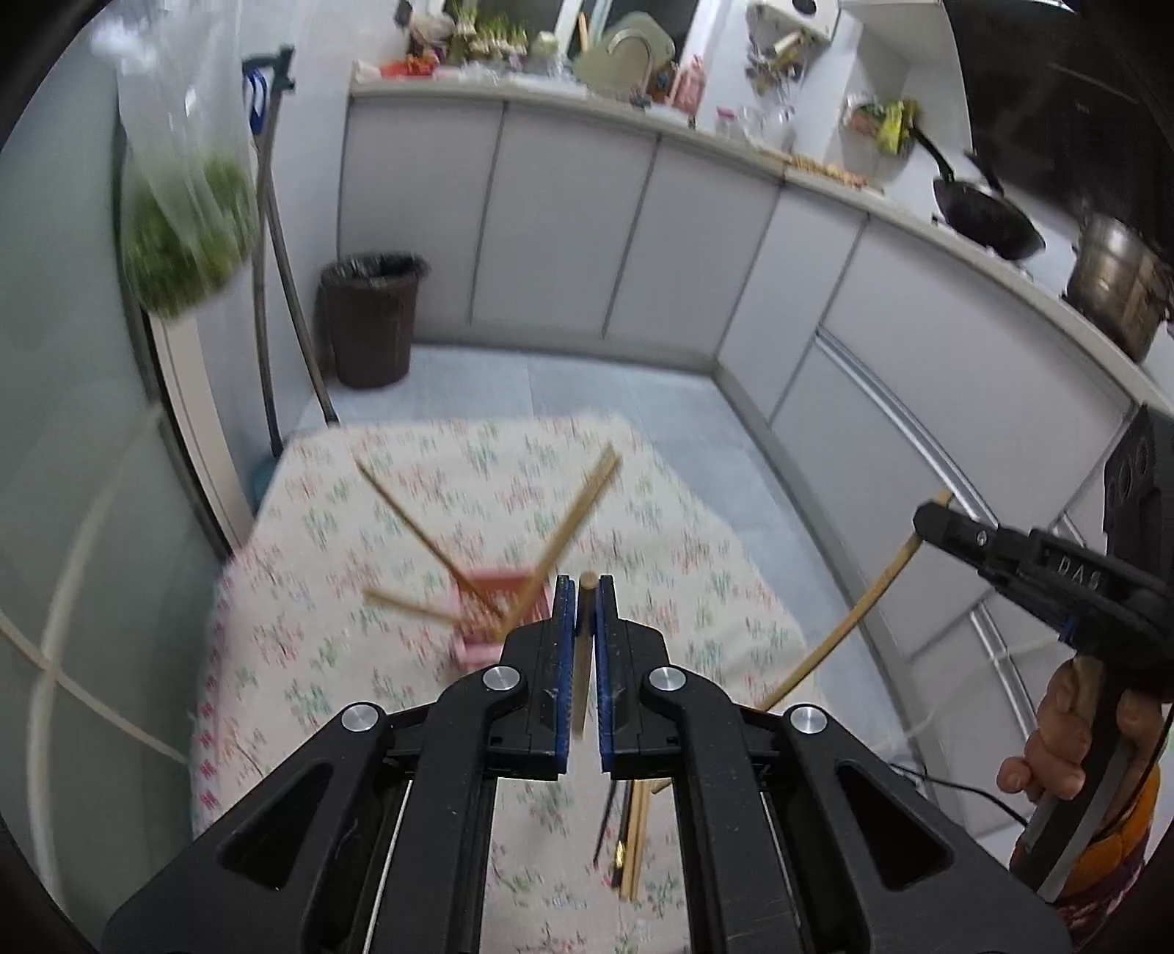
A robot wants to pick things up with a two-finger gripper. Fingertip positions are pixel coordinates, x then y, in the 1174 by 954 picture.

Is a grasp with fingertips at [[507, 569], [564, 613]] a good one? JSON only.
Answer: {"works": true}

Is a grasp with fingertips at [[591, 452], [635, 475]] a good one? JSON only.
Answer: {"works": false, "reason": "misses"}

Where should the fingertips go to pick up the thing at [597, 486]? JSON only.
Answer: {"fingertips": [[564, 493], [611, 517]]}

